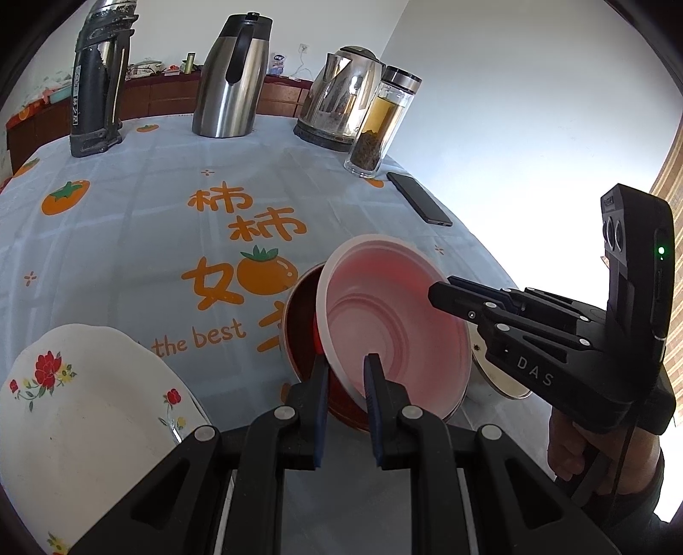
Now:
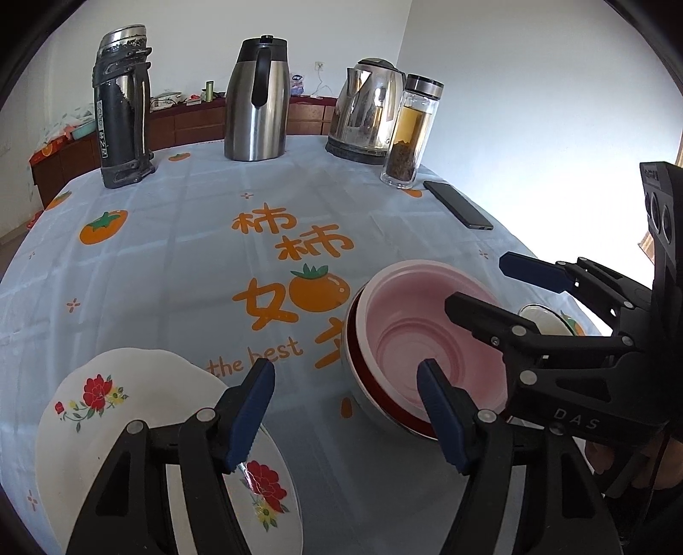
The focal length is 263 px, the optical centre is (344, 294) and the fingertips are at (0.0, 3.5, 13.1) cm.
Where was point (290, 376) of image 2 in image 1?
[232, 358]
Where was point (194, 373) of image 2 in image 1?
[137, 352]
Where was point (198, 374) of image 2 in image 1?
[141, 353]
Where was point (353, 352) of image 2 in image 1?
[292, 337]
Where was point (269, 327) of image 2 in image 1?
[215, 308]
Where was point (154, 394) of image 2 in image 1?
[100, 373]
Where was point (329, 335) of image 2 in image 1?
[273, 318]
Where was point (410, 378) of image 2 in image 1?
[358, 358]
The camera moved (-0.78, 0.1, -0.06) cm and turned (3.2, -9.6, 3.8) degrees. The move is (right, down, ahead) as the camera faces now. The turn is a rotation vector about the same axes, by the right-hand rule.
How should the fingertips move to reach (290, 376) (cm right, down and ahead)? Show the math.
In image 1: (232, 358)
Lens distortion: small
With the camera's turn undone = (232, 358) rotated by (-3.2, 9.6, -3.8) degrees = (284, 376)
Parallax in x = 284 - 290 = -6 px, too small to triangulate
Estimated depth ≈ 17.9 cm
Right of the camera ≈ -3.9 cm
Down from the camera ≈ 5.9 cm
From the fingertips = (right, down, depth) - fingertips = (-3.9, 5.9, 17.9) - (0.0, 3.5, 13.1) = (-3.9, 2.4, 4.8) cm
Between the fingers? no
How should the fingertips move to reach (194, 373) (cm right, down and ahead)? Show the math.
In image 1: (137, 352)
Lens distortion: too large to triangulate
Estimated depth ≈ 12.3 cm
Right of the camera ≈ -8.3 cm
Down from the camera ≈ 4.4 cm
From the fingertips = (right, down, depth) - fingertips = (-8.3, 4.4, 12.3) - (0.0, 3.5, 13.1) = (-8.3, 0.9, -0.8) cm
Between the fingers? no
